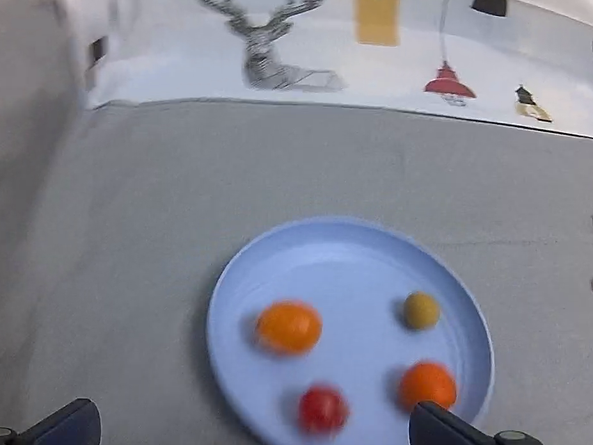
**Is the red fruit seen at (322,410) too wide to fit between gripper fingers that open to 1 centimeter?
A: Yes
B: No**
A

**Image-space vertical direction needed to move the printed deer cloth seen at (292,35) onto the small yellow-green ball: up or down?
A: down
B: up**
A

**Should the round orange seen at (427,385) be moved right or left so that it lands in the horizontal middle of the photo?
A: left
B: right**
A

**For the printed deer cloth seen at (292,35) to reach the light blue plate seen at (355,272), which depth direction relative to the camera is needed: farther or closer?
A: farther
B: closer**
B

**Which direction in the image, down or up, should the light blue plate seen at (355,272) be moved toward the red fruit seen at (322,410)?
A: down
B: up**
A

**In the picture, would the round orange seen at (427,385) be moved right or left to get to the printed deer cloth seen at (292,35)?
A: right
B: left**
B

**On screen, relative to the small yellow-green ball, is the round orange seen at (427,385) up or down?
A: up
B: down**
B

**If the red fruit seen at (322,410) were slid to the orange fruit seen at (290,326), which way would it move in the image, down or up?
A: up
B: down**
A

